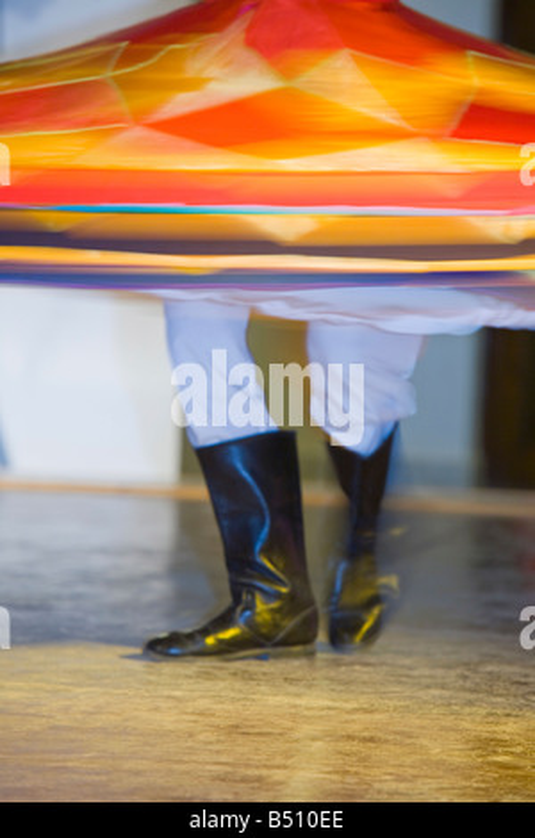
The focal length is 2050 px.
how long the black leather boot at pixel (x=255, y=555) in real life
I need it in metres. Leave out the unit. 0.38
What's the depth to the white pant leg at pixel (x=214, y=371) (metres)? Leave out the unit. 3.44
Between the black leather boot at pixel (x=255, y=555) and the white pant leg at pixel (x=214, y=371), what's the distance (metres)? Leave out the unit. 0.32
